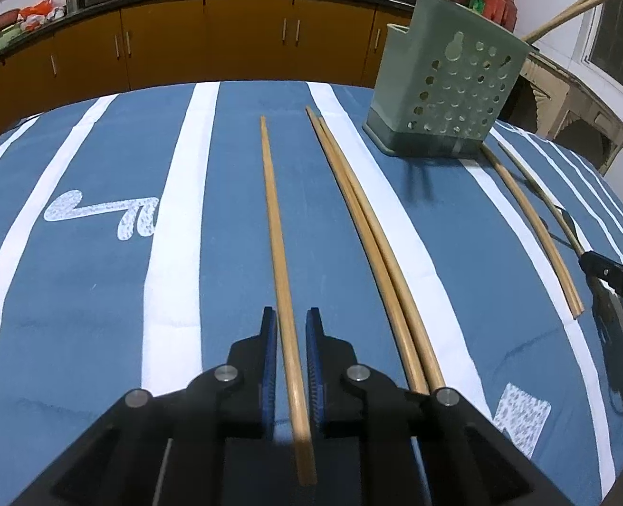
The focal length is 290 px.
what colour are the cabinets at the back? brown
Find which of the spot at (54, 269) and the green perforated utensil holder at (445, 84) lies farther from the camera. the green perforated utensil holder
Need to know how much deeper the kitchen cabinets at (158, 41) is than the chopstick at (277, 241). 74.6 centimeters
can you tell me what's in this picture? a black gripper is over a striped tablecloth with several wooden chopsticks and a perforated holder on it, with kitchen cabinets in the background.
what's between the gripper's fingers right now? a wooden chopstick
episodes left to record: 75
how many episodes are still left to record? 75 episodes
